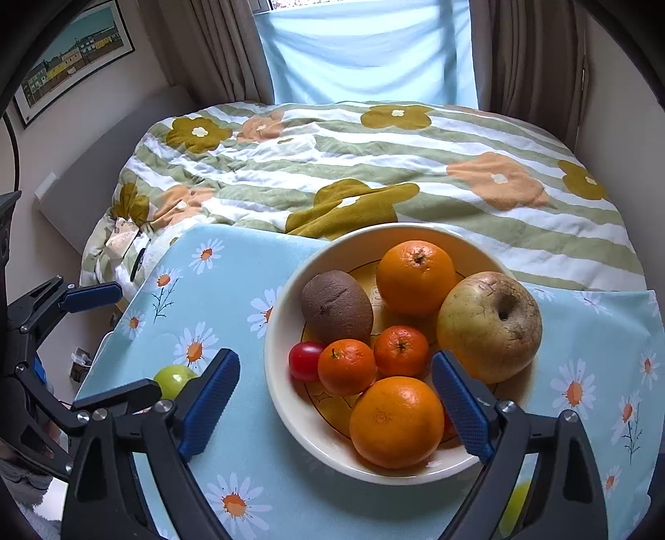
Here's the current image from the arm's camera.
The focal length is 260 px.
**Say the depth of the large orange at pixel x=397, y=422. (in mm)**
Around 116 mm

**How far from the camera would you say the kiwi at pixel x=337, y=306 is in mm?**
Around 173 mm

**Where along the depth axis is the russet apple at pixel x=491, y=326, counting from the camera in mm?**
Around 116 mm

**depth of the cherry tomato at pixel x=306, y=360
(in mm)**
Around 166 mm

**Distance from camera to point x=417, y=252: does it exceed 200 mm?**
No

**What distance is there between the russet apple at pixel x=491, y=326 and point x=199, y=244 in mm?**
Around 336 mm

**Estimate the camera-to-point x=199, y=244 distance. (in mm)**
Around 308 mm

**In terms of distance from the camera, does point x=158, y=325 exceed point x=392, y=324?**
Yes

